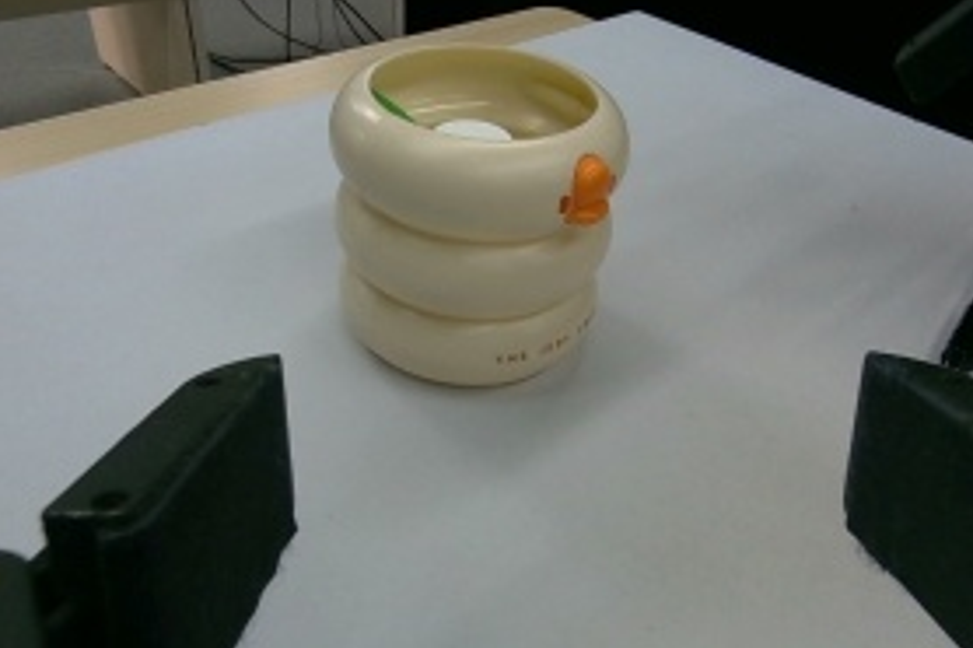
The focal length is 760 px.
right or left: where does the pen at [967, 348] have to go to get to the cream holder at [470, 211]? left
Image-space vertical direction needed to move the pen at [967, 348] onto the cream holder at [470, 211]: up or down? up
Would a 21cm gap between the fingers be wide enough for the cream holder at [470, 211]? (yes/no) Yes
